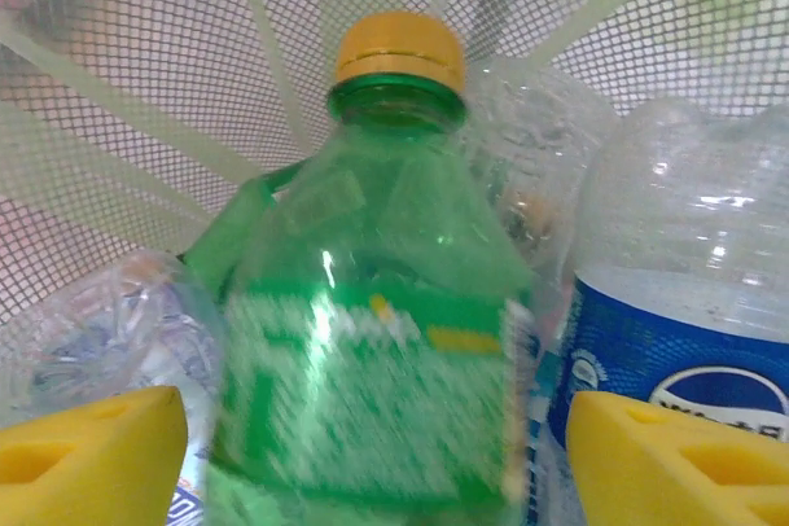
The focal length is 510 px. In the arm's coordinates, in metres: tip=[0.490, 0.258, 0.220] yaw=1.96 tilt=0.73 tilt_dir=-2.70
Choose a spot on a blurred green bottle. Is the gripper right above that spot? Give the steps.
Blurred green bottle: pixel (375, 332)
Where the gripper would land: (377, 416)
Error right in the picture: about 0.001 m
Error up in the picture: about 0.014 m
Picture right, in the arm's axes = (cos(yaw), sin(yaw)) = (cos(1.96), sin(1.96)) = (-0.379, 0.925)
Picture up, in the arm's axes = (-sin(yaw), cos(yaw)) = (-0.925, -0.379)
Move = error right * picture right + error up * picture up = 0.001 * (-0.379, 0.925) + 0.014 * (-0.925, -0.379) = (-0.013, -0.004) m
Target = tip + move = (0.490, 0.258) + (-0.013, -0.004) = (0.477, 0.254) m
Length of the move = sqrt((-0.013)^2 + (-0.004)^2) = 0.014 m
Lined up (within 0.02 m)? 0.014 < 0.02, so yes
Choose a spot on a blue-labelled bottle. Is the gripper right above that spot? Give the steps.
Blue-labelled bottle: pixel (686, 358)
Where the gripper would land: (377, 416)
Error right in the picture: about 0.065 m
Error up in the picture: about 0.011 m
Picture right, in the arm's axes = (cos(yaw), sin(yaw)) = (cos(1.96), sin(1.96)) = (-0.379, 0.925)
Picture up, in the arm's axes = (-sin(yaw), cos(yaw)) = (-0.925, -0.379)
Move = error right * picture right + error up * picture up = 0.065 * (-0.379, 0.925) + 0.011 * (-0.925, -0.379) = (-0.035, 0.056) m
Target = tip + move = (0.490, 0.258) + (-0.035, 0.056) = (0.455, 0.314) m
Length of the move = sqrt((-0.035)^2 + 0.056^2) = 0.066 m
Lined up (within 0.02 m)? 0.066 >= 0.02, so no
